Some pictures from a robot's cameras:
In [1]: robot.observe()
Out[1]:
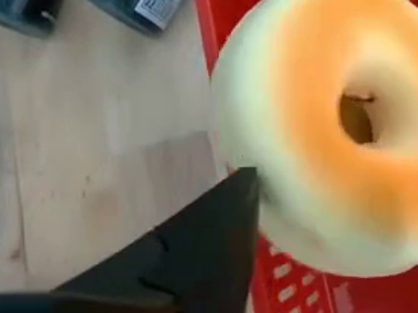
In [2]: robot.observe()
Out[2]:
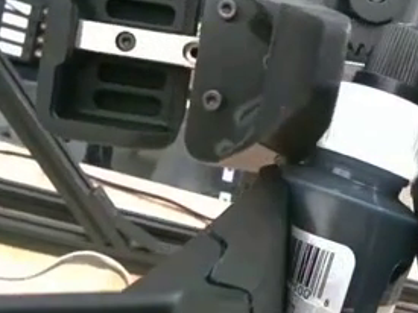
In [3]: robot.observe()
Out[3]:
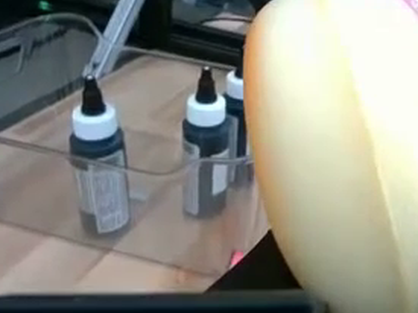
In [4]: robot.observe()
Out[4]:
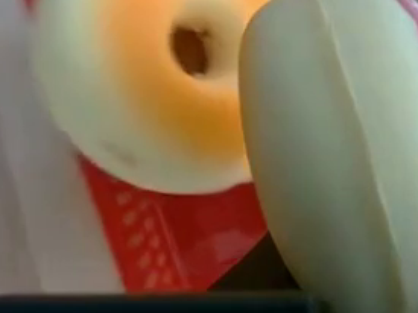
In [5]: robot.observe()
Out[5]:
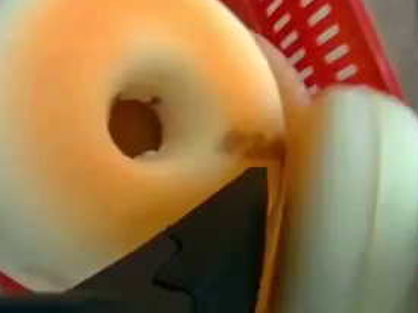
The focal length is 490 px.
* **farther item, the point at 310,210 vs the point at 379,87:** point at 379,87
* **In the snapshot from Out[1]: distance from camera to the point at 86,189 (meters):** 0.251
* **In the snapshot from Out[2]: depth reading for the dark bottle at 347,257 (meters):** 0.085
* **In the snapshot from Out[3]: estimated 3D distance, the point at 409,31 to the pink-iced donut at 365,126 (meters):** 0.021
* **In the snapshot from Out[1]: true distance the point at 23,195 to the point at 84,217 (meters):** 0.034
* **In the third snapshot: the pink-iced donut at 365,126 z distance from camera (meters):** 0.064
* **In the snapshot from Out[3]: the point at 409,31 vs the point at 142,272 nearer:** point at 409,31
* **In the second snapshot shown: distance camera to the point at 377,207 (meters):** 0.084
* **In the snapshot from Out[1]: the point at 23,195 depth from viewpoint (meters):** 0.261
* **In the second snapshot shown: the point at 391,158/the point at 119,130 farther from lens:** point at 119,130
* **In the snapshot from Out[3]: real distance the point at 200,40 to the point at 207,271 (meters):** 0.391
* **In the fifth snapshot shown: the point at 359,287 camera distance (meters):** 0.087
